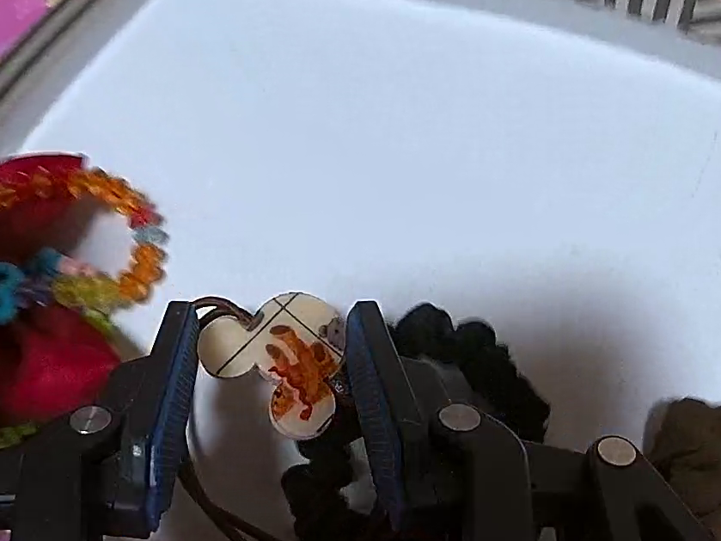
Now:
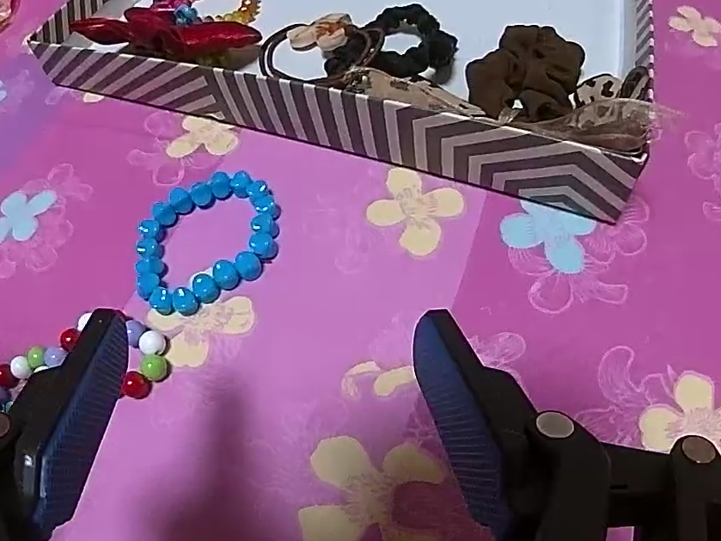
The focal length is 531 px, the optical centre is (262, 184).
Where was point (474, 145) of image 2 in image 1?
out of view
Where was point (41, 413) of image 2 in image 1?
on the gripper
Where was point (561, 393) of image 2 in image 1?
out of view
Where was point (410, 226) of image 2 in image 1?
out of view
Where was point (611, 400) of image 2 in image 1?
out of view
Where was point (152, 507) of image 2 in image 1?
out of view
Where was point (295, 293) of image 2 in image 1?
out of view
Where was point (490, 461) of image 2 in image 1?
on the gripper
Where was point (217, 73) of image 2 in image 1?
out of view
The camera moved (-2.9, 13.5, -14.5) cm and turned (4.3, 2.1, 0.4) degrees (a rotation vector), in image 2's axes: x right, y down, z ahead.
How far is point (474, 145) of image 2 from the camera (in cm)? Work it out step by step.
Match in image 1: out of view, so can't triangulate
Depth ≈ 17.9 cm
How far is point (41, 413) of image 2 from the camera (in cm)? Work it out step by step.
Match in image 1: it moves with the camera, so can't triangulate
Depth ≈ 7.9 cm
